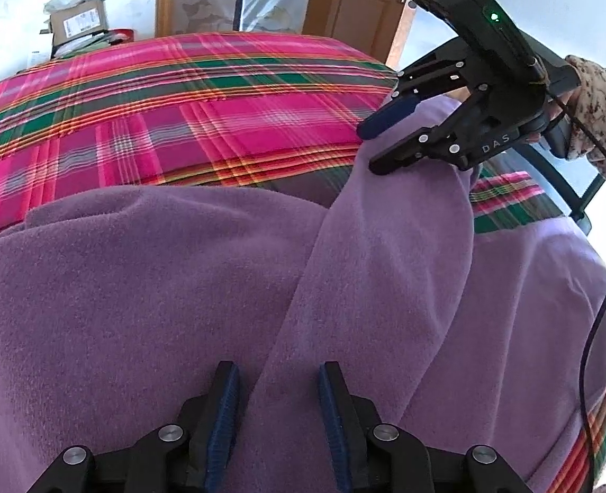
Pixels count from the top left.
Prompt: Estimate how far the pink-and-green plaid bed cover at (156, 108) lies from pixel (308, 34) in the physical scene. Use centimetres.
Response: 171.6 cm

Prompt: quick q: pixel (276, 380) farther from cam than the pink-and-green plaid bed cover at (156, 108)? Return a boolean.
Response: false

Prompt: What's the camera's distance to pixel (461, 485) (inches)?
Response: 2.2 in

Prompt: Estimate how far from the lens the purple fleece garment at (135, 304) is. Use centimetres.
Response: 10.2 cm

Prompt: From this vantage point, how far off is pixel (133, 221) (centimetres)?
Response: 10.7 cm

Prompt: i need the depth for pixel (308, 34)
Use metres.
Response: 1.577 m

